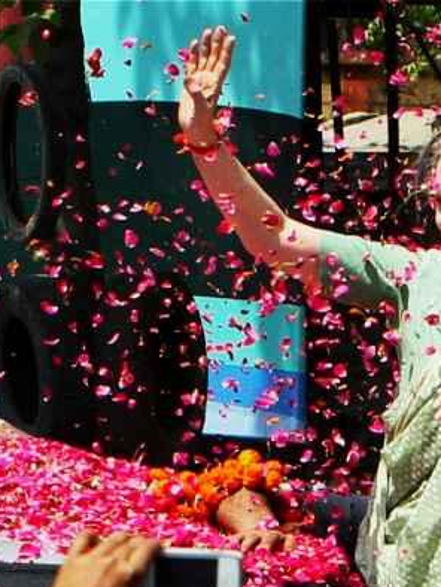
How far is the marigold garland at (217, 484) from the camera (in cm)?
1068.0
